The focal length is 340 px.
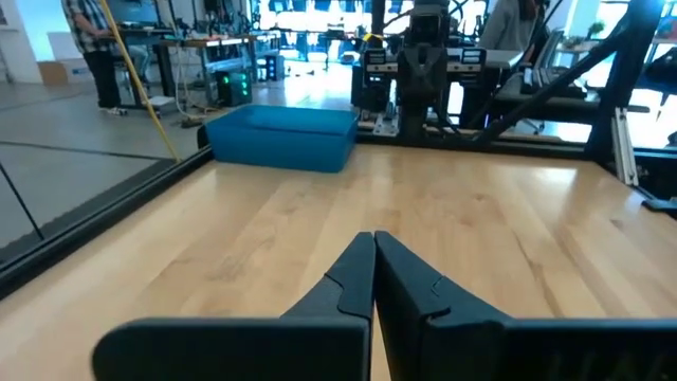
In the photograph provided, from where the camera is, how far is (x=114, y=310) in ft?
0.960

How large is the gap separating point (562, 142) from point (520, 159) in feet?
0.413

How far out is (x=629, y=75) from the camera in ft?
1.955

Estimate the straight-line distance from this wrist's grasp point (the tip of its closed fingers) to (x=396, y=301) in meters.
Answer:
0.034

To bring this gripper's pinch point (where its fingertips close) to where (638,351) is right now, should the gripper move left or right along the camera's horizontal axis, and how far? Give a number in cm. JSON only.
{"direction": "right", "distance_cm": 2.1}

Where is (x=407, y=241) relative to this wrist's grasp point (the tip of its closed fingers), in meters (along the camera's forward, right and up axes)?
(0.293, 0.068, -0.037)

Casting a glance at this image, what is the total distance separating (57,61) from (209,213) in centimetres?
586.2

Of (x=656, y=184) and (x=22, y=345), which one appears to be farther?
(x=656, y=184)

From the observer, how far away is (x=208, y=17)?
4.491 meters

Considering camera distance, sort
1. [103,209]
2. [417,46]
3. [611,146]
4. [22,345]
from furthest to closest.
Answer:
1. [611,146]
2. [417,46]
3. [103,209]
4. [22,345]

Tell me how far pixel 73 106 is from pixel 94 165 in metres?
2.460

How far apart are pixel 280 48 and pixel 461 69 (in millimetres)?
4845

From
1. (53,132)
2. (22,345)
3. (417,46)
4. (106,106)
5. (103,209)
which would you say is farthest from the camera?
(106,106)

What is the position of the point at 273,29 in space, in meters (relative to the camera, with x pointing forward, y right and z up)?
(4.717, -0.940, 2.279)

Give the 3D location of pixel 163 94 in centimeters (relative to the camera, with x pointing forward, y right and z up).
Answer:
(438.9, -229.4, 127.9)

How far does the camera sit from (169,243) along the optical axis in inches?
15.16

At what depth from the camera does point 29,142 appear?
322.1cm

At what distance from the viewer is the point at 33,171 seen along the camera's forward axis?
8.653ft

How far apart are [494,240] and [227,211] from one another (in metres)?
0.340

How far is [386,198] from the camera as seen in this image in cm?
50.3

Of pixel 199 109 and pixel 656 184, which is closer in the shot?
pixel 656 184

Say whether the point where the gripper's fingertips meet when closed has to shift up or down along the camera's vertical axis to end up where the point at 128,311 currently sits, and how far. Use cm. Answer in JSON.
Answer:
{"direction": "down", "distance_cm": 8.2}

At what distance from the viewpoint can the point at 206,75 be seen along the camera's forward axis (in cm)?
436.1

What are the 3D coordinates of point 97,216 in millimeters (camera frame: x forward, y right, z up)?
(398, -285, -26)

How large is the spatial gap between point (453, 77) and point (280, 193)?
1.053 feet

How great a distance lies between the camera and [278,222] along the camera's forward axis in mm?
433

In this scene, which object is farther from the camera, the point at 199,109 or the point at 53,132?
the point at 199,109
